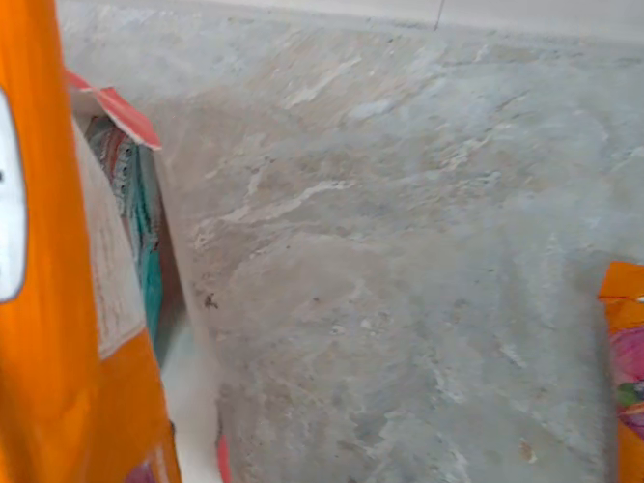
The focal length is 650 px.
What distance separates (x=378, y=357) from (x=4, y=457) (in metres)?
0.37

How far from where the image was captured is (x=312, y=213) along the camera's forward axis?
48.1 centimetres

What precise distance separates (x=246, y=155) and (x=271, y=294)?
0.369 ft

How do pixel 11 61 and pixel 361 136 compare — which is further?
pixel 361 136

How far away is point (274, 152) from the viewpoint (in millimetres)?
509

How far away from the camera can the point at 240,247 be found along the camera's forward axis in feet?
1.51

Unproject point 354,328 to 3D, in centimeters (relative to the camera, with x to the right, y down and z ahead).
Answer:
(1.4, 4.9, 43.8)

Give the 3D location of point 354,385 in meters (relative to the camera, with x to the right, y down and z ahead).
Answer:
(0.013, 0.077, 0.419)

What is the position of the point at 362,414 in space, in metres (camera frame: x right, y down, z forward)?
(0.016, 0.090, 0.410)

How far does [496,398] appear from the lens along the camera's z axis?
427mm

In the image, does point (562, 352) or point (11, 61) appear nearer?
point (11, 61)

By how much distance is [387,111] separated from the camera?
54.0cm

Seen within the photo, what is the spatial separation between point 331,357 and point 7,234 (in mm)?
364

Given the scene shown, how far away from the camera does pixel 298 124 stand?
52.5cm

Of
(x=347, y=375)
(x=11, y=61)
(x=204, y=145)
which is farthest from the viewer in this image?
(x=204, y=145)

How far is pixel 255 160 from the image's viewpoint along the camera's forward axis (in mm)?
503

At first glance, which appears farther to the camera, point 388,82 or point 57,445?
point 388,82

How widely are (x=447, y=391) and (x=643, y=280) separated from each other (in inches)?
4.45

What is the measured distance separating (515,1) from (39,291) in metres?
0.58

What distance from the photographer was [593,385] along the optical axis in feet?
1.44

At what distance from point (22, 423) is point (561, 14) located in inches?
23.62

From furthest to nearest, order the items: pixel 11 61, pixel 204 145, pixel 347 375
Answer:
pixel 204 145 → pixel 347 375 → pixel 11 61

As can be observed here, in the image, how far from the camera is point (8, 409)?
0.07 meters
